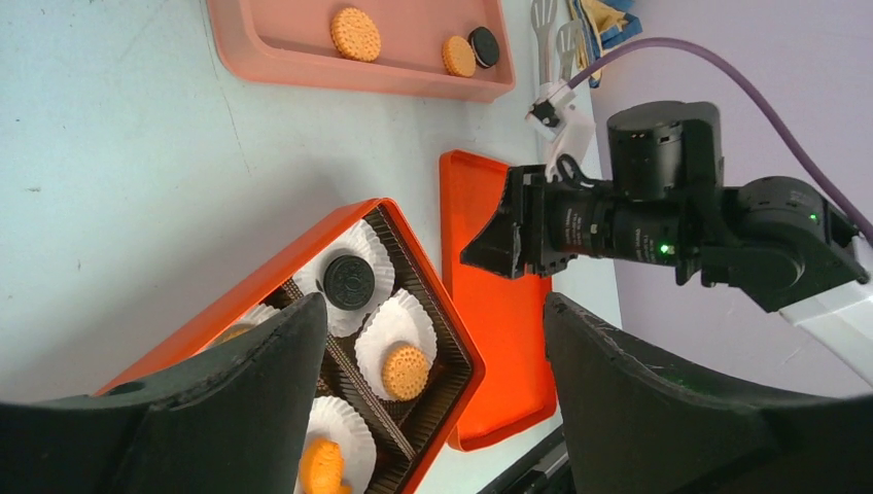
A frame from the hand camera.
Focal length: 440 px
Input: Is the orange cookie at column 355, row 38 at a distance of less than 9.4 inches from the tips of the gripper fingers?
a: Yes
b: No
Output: b
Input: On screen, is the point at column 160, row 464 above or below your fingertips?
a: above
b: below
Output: b
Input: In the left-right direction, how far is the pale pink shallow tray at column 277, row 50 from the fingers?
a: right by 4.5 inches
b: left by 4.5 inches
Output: b
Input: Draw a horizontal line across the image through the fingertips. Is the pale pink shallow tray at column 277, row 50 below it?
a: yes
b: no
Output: b
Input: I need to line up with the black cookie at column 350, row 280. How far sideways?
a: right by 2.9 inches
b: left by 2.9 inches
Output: b
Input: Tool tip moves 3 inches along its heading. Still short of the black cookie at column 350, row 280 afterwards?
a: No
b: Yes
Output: b
